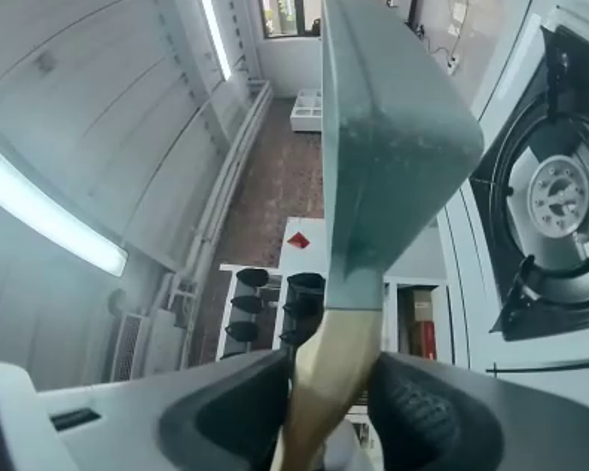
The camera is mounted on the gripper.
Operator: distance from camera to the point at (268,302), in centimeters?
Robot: 226.0 cm
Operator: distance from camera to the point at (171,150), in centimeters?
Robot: 229.0 cm
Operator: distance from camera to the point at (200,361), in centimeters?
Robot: 213.3 cm
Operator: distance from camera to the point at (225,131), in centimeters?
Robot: 303.0 cm
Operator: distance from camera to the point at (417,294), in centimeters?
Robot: 169.2 cm
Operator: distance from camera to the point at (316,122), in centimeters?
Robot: 337.7 cm
